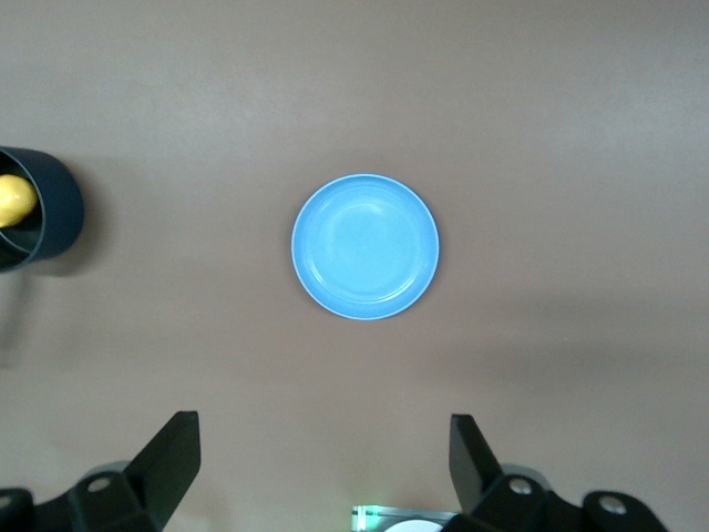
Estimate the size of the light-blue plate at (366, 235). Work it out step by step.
Real size ≈ 19.9 cm
Edge pixels: (291, 247), (438, 247)
Size in the image = 438 − 291 = 147 px
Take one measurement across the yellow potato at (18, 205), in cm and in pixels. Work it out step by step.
Real size ≈ 6.2 cm
Edge pixels: (18, 176), (18, 223)
Size in the image = 223 − 176 = 47 px
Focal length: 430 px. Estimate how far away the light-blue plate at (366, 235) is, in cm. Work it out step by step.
Distance from the camera = focal length × real size / size in the image = 430 × 19.9 / 147 = 58.2 cm
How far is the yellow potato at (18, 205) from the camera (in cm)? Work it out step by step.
Distance from the camera = focal length × real size / size in the image = 430 × 6.2 / 47 = 56.7 cm
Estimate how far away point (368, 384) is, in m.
0.644
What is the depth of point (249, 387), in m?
0.660
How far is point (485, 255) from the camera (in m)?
0.592
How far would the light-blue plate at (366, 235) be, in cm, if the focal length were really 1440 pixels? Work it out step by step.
Distance from the camera = focal length × real size / size in the image = 1440 × 19.9 / 147 = 194.9 cm
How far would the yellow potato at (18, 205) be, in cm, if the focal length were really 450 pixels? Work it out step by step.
Distance from the camera = focal length × real size / size in the image = 450 × 6.2 / 47 = 59.4 cm
